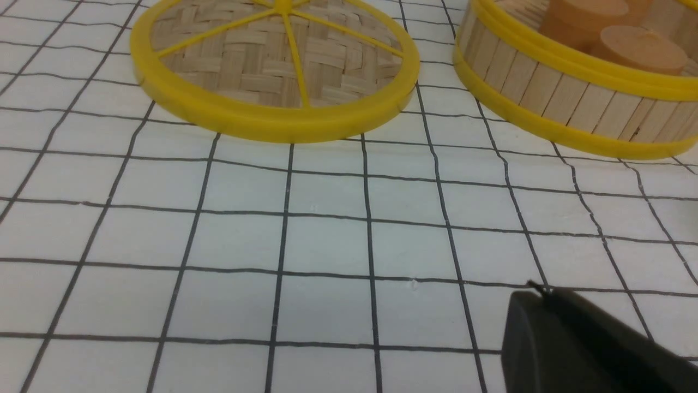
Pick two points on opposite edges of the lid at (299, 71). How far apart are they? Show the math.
Real size ≈ 21.4 cm
Opposite edges: (135, 71), (418, 71)
Size in pixels = 418 − 135 = 283 px
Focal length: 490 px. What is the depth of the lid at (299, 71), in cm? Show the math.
Distance = focal length × real size ÷ size in pixels = 490 × 21.4 ÷ 283 = 37.1 cm
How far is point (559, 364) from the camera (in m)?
0.087
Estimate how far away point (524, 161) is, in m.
0.361
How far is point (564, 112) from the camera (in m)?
0.365
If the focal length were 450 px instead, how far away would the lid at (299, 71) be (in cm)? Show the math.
Distance = focal length × real size ÷ size in pixels = 450 × 21.4 ÷ 283 = 34.0 cm
